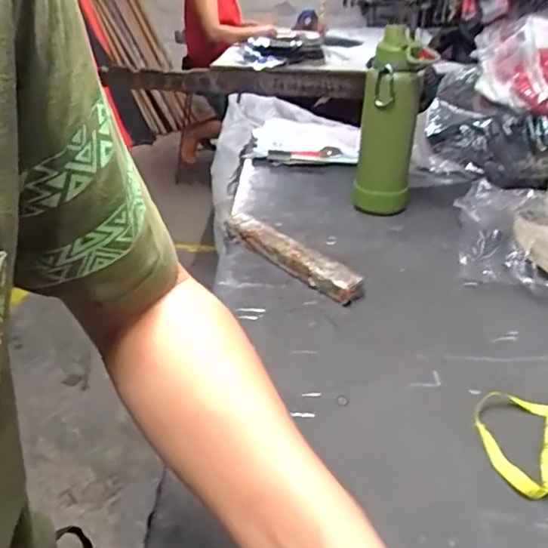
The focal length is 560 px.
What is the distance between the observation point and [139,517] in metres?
1.541

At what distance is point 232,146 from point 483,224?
1.004 meters

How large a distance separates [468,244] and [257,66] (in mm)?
2230

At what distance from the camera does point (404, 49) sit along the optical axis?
0.927 m

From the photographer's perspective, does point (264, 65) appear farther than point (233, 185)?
Yes

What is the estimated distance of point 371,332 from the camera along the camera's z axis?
2.226 feet

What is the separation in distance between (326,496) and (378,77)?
2.715ft

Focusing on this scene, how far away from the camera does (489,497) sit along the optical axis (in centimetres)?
47.0

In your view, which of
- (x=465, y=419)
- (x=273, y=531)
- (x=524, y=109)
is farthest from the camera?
(x=524, y=109)

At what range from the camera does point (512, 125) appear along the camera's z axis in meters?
1.203

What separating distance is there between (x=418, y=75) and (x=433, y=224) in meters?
0.258

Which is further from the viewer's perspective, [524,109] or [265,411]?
[524,109]

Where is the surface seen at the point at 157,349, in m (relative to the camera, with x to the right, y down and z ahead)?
(-0.071, 0.046, 0.344)

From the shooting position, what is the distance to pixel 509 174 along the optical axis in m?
1.225

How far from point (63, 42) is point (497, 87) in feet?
4.020

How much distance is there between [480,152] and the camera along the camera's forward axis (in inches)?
48.50

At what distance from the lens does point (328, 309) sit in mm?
740

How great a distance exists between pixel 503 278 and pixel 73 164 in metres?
0.633

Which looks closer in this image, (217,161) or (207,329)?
(207,329)

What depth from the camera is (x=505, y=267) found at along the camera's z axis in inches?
30.03

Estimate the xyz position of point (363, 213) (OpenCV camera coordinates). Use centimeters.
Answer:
(16.8, -11.4, 105.8)

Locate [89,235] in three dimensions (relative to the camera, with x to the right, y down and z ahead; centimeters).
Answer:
(-9.8, -2.1, 29.9)

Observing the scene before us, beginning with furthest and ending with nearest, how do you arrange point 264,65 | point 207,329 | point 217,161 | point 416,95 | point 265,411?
point 264,65 > point 217,161 > point 416,95 > point 207,329 > point 265,411
